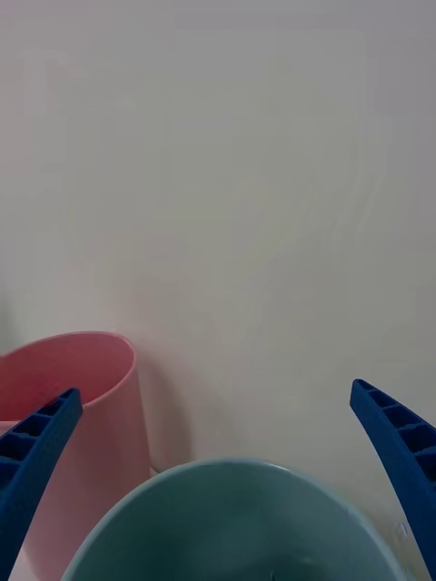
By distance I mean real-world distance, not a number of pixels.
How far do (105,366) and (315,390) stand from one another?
0.894ft

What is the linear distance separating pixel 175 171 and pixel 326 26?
0.154 metres

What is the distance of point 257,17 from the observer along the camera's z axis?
9.14 inches

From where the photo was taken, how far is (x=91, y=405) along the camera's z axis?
1.026ft

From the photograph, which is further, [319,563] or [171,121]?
[171,121]

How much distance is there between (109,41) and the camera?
327 millimetres

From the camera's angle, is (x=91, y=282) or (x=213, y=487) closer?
(x=213, y=487)

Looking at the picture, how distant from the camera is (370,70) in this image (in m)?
0.202

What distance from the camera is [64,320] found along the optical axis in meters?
0.576

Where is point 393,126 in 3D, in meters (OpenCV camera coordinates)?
(0.103, -0.096, 0.202)

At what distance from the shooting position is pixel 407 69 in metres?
0.191

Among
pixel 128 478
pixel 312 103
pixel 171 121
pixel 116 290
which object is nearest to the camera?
pixel 312 103

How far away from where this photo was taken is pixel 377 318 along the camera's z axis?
0.773 feet

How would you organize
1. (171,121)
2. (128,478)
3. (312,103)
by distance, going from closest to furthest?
(312,103)
(171,121)
(128,478)

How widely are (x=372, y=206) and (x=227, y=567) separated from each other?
0.268 m

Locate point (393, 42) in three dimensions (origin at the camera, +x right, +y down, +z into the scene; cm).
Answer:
(9.7, -13.6, 19.1)

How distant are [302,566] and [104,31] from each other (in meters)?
0.466

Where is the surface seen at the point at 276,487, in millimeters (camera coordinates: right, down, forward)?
(41, 127, 232)

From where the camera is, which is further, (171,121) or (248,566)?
(171,121)

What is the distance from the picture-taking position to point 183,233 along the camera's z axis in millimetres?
330

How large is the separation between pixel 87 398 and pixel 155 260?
0.221m

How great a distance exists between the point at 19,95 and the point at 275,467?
0.537 meters

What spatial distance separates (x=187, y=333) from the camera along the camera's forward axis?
0.370m
